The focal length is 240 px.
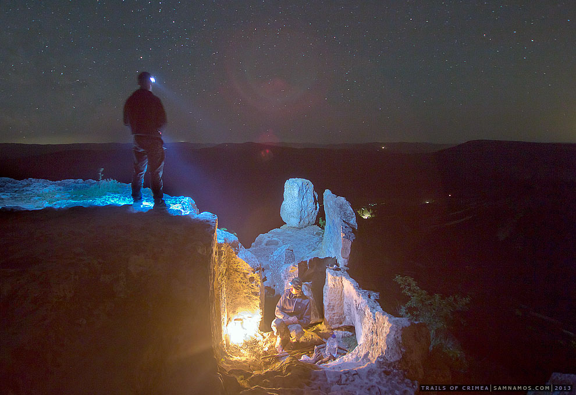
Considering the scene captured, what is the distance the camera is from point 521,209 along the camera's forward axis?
19016 mm

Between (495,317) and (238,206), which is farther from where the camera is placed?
(238,206)

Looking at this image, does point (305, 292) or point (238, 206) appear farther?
point (238, 206)

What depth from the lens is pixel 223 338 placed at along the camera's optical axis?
16.7ft

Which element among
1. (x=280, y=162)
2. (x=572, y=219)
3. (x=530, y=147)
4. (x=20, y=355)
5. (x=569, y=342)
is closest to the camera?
(x=20, y=355)

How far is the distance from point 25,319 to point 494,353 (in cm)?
1066

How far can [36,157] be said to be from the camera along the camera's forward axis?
42.2 meters

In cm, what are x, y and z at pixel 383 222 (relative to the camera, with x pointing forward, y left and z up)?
(1593, -621, -163)

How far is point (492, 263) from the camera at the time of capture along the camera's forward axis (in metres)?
13.1

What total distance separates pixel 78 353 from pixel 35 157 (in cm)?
5871

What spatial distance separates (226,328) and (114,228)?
182 inches

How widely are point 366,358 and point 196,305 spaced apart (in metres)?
4.65

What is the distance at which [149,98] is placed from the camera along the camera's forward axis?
413cm

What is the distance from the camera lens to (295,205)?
623 inches

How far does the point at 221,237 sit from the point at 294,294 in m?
3.47

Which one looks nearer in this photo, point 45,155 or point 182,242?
point 182,242

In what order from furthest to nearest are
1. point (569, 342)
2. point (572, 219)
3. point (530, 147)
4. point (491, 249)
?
1. point (530, 147)
2. point (572, 219)
3. point (491, 249)
4. point (569, 342)

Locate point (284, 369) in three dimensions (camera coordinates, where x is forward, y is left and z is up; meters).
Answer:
(4.46, 0.07, -3.15)

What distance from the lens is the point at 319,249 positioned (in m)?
13.6

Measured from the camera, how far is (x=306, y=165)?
56969mm

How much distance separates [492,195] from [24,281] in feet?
100

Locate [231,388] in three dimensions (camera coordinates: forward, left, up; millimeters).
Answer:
(3289, 757, -2581)

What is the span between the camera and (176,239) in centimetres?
340
